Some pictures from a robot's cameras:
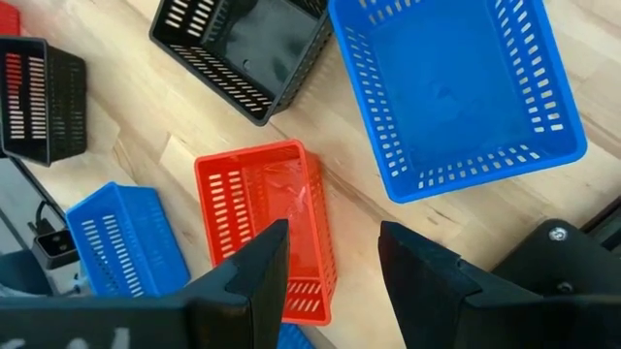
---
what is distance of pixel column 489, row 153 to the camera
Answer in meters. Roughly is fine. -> about 0.24 metres
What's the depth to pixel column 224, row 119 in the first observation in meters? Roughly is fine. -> about 0.34 metres
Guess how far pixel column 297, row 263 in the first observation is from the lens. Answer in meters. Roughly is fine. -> about 0.33 metres
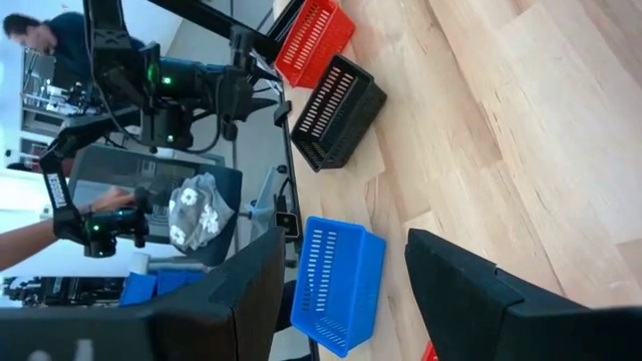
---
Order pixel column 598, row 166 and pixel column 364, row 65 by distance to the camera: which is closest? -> pixel column 598, row 166
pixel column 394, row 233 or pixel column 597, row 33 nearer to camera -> pixel column 597, row 33
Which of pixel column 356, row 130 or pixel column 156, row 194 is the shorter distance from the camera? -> pixel column 356, row 130
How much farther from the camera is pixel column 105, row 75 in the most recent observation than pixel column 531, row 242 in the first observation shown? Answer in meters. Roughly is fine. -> 0.19 metres
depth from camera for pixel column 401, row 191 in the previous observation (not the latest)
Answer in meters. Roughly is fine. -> about 0.23 metres
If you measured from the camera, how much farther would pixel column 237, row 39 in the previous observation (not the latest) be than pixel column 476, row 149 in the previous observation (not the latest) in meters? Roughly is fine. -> about 0.08 metres
